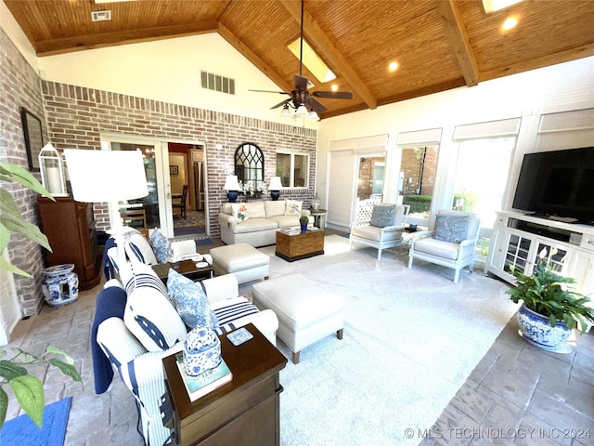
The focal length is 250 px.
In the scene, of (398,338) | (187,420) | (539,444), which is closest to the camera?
(187,420)

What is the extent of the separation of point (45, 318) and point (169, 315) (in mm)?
2155

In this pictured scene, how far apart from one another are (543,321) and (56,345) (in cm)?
410

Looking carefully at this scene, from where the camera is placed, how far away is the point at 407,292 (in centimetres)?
312

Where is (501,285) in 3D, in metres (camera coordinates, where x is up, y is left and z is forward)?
(-0.84, -2.74, 3.36)

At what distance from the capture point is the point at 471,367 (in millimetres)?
1969

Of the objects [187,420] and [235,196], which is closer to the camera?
[187,420]

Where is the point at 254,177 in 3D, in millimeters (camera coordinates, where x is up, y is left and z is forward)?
(1059, 993, 5898)

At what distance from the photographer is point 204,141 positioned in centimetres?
509

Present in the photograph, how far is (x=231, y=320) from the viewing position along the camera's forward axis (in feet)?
5.70

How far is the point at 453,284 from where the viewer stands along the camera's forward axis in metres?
3.35

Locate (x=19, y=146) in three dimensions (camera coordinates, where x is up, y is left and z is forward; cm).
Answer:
(76, 274, 248)

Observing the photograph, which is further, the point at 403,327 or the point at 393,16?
the point at 393,16

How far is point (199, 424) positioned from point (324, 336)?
50.9 inches

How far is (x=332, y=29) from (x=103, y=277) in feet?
16.4

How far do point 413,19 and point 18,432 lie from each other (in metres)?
5.42

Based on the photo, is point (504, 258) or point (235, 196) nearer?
point (504, 258)

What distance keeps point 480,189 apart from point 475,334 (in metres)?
2.76

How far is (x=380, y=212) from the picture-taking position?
4512 mm

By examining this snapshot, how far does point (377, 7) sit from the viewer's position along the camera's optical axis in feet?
11.1

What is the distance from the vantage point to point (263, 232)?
15.6 ft

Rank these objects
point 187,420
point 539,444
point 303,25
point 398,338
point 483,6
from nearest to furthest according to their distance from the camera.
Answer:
point 187,420 < point 539,444 < point 398,338 < point 483,6 < point 303,25

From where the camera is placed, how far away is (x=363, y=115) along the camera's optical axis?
5605 millimetres
